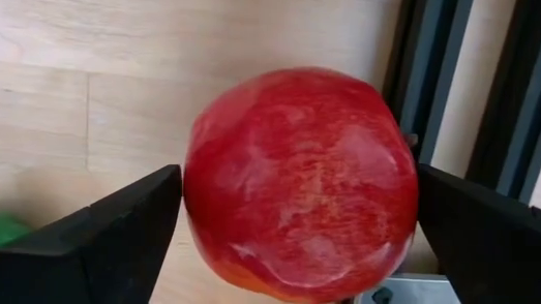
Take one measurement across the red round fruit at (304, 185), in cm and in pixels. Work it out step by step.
Real size: about 6.4 cm
Edge pixels: (183, 185), (417, 185)
Apparent size = 417 - 183 = 234 px
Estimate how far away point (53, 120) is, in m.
0.15
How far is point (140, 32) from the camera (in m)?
0.14
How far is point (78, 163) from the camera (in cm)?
15.2
